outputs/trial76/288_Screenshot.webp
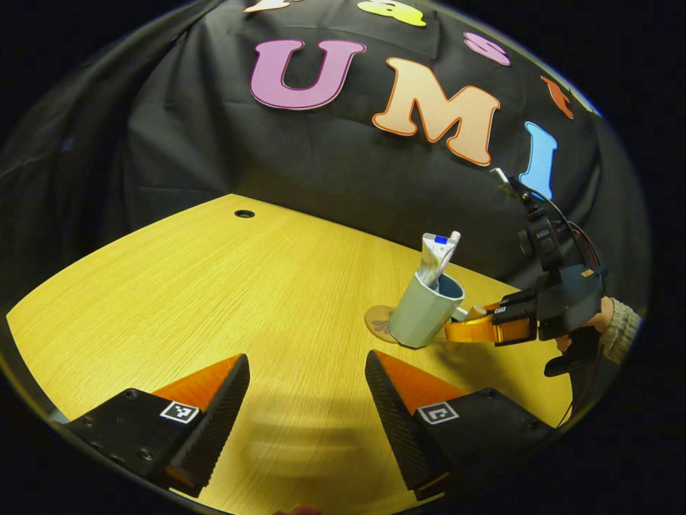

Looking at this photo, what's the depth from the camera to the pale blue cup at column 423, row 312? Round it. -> The pale blue cup at column 423, row 312 is at a depth of 27 cm.
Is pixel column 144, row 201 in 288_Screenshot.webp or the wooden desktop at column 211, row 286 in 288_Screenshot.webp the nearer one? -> Between the wooden desktop at column 211, row 286 in 288_Screenshot.webp and pixel column 144, row 201 in 288_Screenshot.webp, the nearer to the camera turns out to be the wooden desktop at column 211, row 286 in 288_Screenshot.webp.
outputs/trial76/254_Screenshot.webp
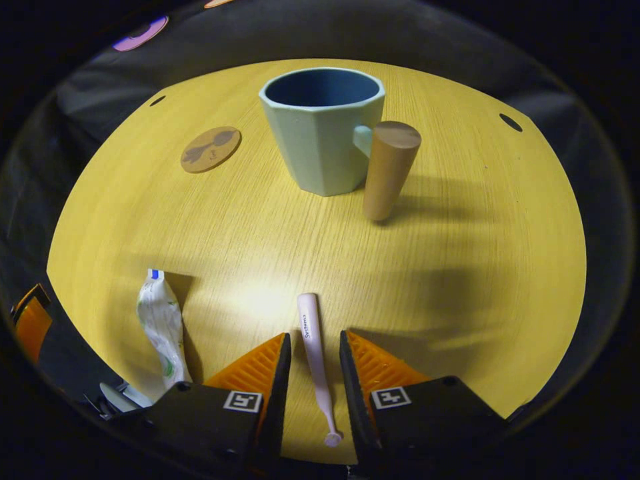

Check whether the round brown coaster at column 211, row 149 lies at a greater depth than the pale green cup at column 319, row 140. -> yes
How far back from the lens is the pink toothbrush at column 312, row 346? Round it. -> The pink toothbrush at column 312, row 346 lies at roughly 13 cm from the camera.
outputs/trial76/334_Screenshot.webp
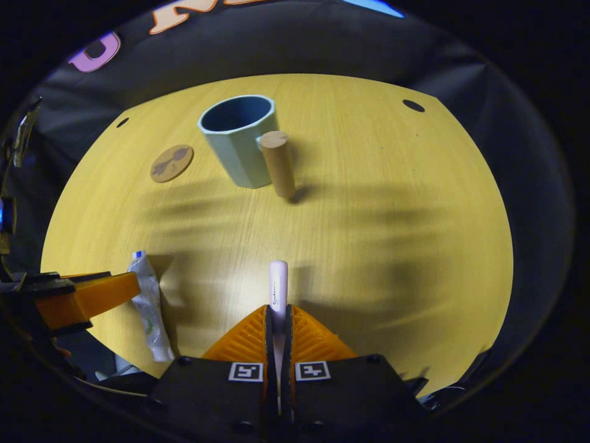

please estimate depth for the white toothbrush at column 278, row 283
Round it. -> The white toothbrush at column 278, row 283 appears at a camera distance of 13 cm.
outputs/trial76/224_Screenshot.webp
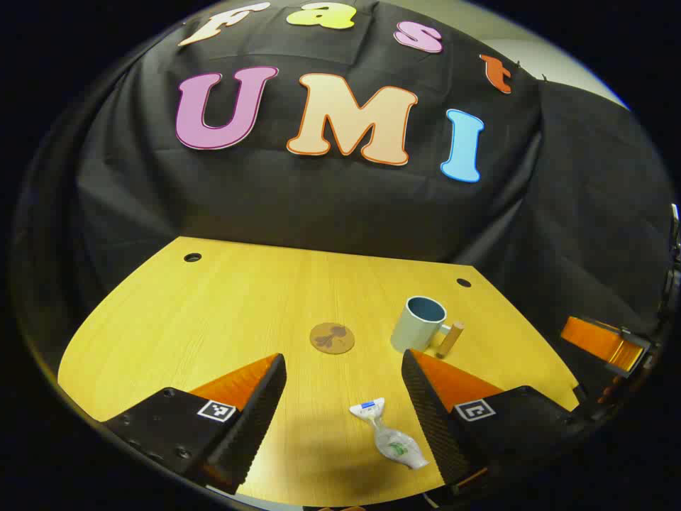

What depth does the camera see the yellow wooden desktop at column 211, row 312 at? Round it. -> The yellow wooden desktop at column 211, row 312 is at a depth of 37 cm.
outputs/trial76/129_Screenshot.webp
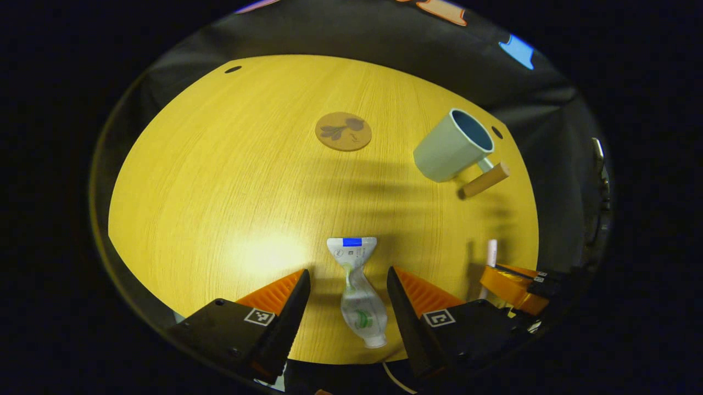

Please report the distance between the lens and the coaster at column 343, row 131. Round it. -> The camera's distance to the coaster at column 343, row 131 comes out to 23 cm.
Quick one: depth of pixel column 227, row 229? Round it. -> The range from the camera to pixel column 227, row 229 is 16 cm.
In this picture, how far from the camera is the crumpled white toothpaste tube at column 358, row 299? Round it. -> Measured from the camera, the crumpled white toothpaste tube at column 358, row 299 is 14 cm away.
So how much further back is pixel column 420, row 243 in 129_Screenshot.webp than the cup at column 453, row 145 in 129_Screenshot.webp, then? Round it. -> The camera's distance to pixel column 420, row 243 in 129_Screenshot.webp is greater than its distance to the cup at column 453, row 145 in 129_Screenshot.webp by 4 cm.
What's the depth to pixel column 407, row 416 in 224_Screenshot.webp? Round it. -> Pixel column 407, row 416 in 224_Screenshot.webp has a depth from the camera of 24 cm.
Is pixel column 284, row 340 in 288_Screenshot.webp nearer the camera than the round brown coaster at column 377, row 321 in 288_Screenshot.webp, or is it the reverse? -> Comparing how far pixel column 284, row 340 in 288_Screenshot.webp and the round brown coaster at column 377, row 321 in 288_Screenshot.webp are from the camera, the nearer is pixel column 284, row 340 in 288_Screenshot.webp.
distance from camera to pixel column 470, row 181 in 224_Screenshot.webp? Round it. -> In camera coordinates, pixel column 470, row 181 in 224_Screenshot.webp has a depth of 63 cm.
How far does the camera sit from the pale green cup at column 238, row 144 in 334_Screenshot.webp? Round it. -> The camera is separated from the pale green cup at column 238, row 144 in 334_Screenshot.webp by 16 cm.
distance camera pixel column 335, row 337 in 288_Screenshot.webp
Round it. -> From the lens, pixel column 335, row 337 in 288_Screenshot.webp is about 28 cm away.
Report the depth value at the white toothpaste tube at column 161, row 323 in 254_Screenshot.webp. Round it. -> From where the picture was taken, the white toothpaste tube at column 161, row 323 in 254_Screenshot.webp is about 13 cm away.
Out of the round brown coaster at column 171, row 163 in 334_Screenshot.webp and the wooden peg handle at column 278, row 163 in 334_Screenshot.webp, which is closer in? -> Comparing how far the round brown coaster at column 171, row 163 in 334_Screenshot.webp and the wooden peg handle at column 278, row 163 in 334_Screenshot.webp are from the camera, the nearer is the wooden peg handle.
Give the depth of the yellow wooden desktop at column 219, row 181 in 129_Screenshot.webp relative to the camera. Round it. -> Along the camera's viewing axis, the yellow wooden desktop at column 219, row 181 in 129_Screenshot.webp is 18 cm out.
